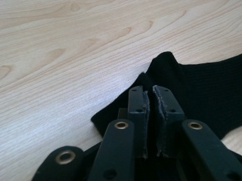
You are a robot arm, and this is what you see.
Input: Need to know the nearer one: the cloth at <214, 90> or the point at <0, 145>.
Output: The point at <0, 145>.
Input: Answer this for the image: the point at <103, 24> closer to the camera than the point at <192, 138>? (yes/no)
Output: No.
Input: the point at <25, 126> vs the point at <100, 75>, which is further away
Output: The point at <100, 75>.
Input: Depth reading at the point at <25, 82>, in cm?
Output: 15.3cm.
